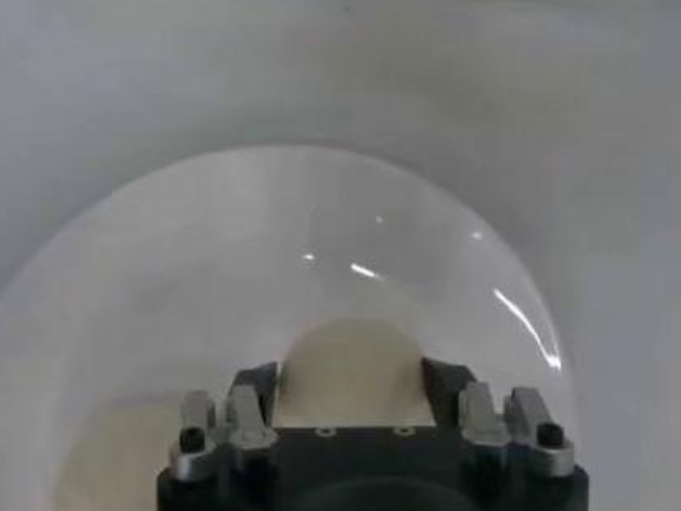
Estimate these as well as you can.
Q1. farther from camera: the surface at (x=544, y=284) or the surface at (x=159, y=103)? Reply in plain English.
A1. Of the surface at (x=544, y=284) and the surface at (x=159, y=103), the one with the larger depth is the surface at (x=544, y=284).

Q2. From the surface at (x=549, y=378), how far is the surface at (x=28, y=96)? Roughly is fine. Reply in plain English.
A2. The surface at (x=28, y=96) lies at a distance from the surface at (x=549, y=378) of about 30 cm.

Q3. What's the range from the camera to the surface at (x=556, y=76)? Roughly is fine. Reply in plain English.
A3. The surface at (x=556, y=76) lies at roughly 31 cm from the camera.

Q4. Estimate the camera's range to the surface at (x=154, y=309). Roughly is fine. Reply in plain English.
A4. Measured from the camera, the surface at (x=154, y=309) is 26 cm away.

